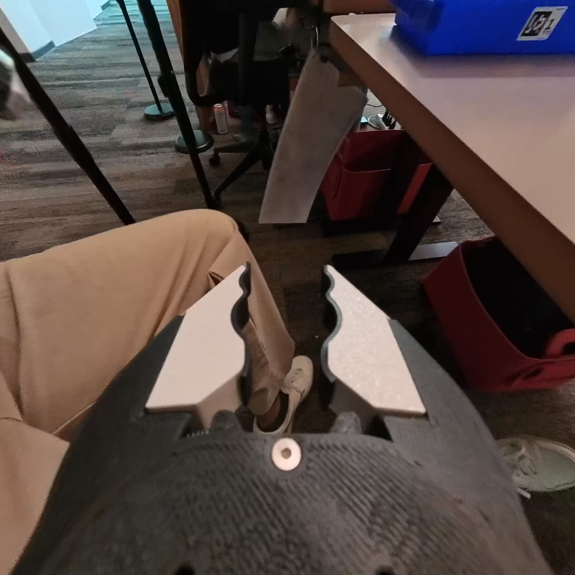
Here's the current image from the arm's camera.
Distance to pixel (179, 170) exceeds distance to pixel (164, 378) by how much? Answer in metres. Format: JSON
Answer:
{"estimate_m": 1.354}
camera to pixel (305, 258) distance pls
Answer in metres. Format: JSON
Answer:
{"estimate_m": 1.052}
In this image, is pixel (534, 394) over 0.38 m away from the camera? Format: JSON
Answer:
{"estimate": true}
